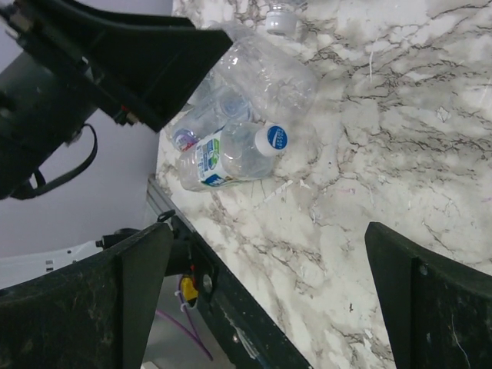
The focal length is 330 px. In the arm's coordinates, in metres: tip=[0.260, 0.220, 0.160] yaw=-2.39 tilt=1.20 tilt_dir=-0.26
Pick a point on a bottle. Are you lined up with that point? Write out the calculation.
Bottle: at (230, 159)
Where the gripper would land, going straight down: (438, 214)
Offset right in the picture ≈ -0.194 m
Offset up in the picture ≈ 0.054 m
Picture right, in the arm's axes = (cos(yaw), sin(yaw)) = (cos(-2.39), sin(-2.39)) = (-0.731, -0.683)
Picture up, in the arm's axes = (-sin(yaw), cos(yaw)) = (0.683, -0.731)
Move = offset right * picture right + offset up * picture up = -0.194 * (-0.731, -0.683) + 0.054 * (0.683, -0.731) = (0.179, 0.093) m
Target = tip + move = (0.260, 0.220) + (0.179, 0.093) = (0.439, 0.313) m
Length of the move = sqrt(0.179^2 + 0.093^2) = 0.202 m
Lined up (within 0.02 m)? 0.202 >= 0.02, so no
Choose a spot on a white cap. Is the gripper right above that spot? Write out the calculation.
White cap: at (270, 138)
Where the gripper would land, going straight down: (438, 214)
Offset right in the picture ≈ -0.147 m
Offset up in the picture ≈ 0.071 m
Picture right, in the arm's axes = (cos(yaw), sin(yaw)) = (cos(-2.39), sin(-2.39)) = (-0.731, -0.683)
Picture up, in the arm's axes = (-sin(yaw), cos(yaw)) = (0.683, -0.731)
Move = offset right * picture right + offset up * picture up = -0.147 * (-0.731, -0.683) + 0.071 * (0.683, -0.731) = (0.156, 0.049) m
Target = tip + move = (0.260, 0.220) + (0.156, 0.049) = (0.416, 0.269) m
Length of the move = sqrt(0.156^2 + 0.049^2) = 0.164 m
Lined up (within 0.02 m)? 0.164 >= 0.02, so no
